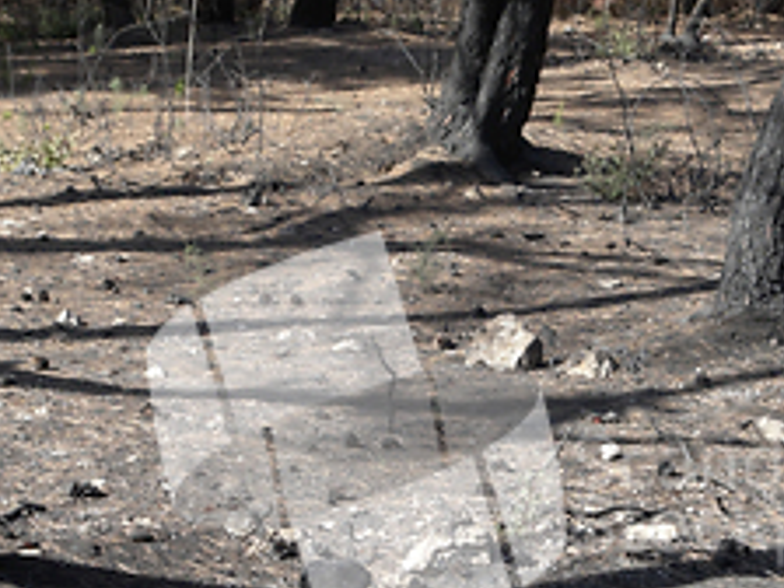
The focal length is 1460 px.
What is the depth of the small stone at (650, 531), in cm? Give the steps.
Endpoints: (623, 532), (679, 532)
True span ≈ 16.4 cm
Apparent span = 679 − 623 = 56 px
Distance = focal length × true span / apparent span = 1460 × 16.4 / 56 = 427.6 cm
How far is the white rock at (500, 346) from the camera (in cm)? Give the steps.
Endpoints: (465, 351), (543, 351)
True span ≈ 30.9 cm
Apparent span = 543 − 465 = 78 px
Distance = focal length × true span / apparent span = 1460 × 30.9 / 78 = 578.4 cm
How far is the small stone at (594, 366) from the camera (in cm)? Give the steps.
Endpoints: (562, 367), (619, 367)
True span ≈ 22.7 cm
Apparent span = 619 − 562 = 57 px
Distance = focal length × true span / apparent span = 1460 × 22.7 / 57 = 581.4 cm
